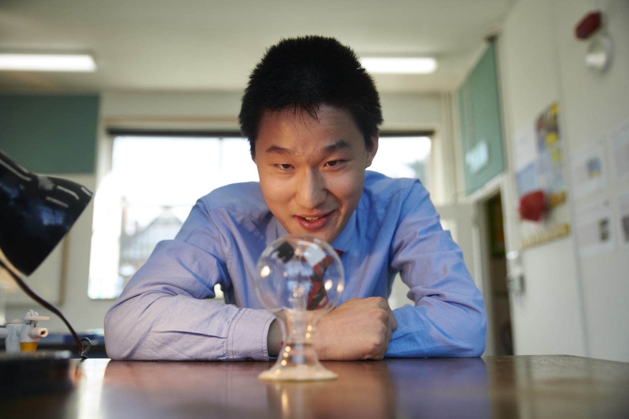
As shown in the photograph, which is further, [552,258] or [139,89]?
[139,89]

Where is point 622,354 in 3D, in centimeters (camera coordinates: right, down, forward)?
(142, 67, 235)

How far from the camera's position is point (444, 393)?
17.3 inches

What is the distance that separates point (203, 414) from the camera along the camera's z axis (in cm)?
35

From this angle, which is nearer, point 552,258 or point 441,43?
point 552,258

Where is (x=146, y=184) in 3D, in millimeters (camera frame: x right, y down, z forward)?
(-1681, -255, 5082)

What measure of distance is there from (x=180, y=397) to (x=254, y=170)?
4.75 meters

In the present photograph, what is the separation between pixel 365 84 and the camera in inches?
43.8

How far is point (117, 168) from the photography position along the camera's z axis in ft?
16.9

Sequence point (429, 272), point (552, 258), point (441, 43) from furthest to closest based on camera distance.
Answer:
point (441, 43) > point (552, 258) > point (429, 272)

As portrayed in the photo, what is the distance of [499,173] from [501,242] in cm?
120

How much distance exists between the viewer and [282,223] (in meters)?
1.10

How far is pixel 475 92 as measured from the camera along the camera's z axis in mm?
4422

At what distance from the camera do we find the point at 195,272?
1097 millimetres

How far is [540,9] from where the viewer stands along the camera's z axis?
10.5ft

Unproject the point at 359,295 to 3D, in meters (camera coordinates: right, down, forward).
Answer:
(0.11, 0.20, 1.19)

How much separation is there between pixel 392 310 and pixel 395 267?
28 centimetres

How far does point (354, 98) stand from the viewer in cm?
107

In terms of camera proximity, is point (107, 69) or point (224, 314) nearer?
point (224, 314)

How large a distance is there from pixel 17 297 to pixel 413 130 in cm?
413

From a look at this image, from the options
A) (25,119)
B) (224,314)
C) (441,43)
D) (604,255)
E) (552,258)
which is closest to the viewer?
(224,314)

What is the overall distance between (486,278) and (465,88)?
1734mm

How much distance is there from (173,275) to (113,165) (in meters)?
4.52
